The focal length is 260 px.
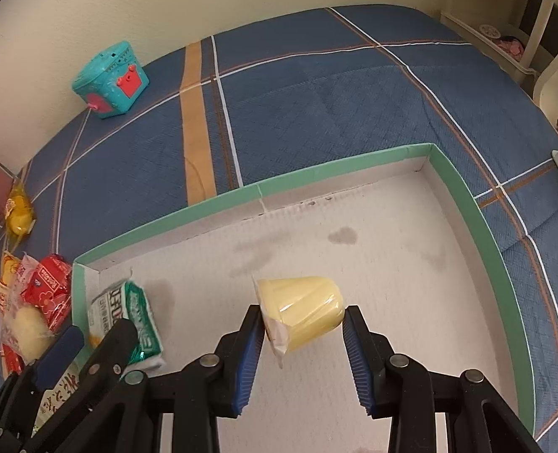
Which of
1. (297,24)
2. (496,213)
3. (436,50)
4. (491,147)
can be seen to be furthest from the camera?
(297,24)

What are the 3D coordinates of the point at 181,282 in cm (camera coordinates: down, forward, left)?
(3.8, 16.8, 6.9)

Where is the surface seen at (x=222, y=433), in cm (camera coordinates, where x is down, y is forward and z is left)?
(13.1, 12.3, 4.0)

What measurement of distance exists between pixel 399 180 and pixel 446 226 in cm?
4.7

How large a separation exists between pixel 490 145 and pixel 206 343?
0.938ft

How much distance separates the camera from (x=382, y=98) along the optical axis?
0.205 m

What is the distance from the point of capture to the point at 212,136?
0.720ft

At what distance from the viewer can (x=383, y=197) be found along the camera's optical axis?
6.59 inches

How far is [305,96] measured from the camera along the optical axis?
0.219 metres

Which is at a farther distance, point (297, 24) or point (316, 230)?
point (297, 24)

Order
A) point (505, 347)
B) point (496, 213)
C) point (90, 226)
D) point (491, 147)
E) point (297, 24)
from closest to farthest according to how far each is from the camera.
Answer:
1. point (505, 347)
2. point (496, 213)
3. point (491, 147)
4. point (90, 226)
5. point (297, 24)

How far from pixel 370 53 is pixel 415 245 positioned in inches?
9.28

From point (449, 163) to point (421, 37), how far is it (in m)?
0.275

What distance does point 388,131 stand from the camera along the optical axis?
190 mm

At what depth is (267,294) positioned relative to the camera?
0.360 ft

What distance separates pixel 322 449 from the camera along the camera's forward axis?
110 mm

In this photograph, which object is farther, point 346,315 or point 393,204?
point 393,204

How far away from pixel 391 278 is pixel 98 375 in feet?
0.546

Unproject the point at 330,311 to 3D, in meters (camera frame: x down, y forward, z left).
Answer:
(0.038, 0.110, -0.023)

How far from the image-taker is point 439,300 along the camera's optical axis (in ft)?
0.437

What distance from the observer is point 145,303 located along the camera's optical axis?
15.7cm

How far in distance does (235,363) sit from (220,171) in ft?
0.525

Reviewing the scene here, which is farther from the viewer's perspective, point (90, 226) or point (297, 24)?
point (297, 24)
